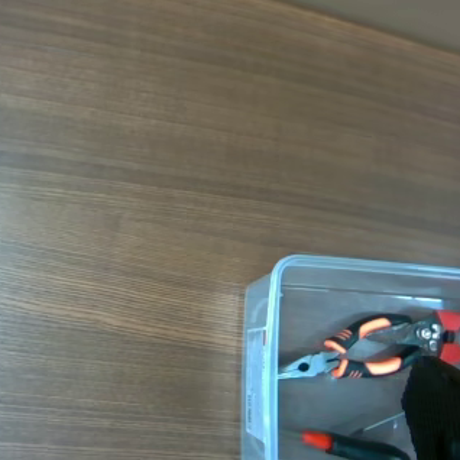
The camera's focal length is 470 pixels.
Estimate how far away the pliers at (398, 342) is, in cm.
42.1
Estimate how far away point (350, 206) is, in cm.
47.7
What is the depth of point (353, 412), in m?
0.424
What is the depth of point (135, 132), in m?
0.451
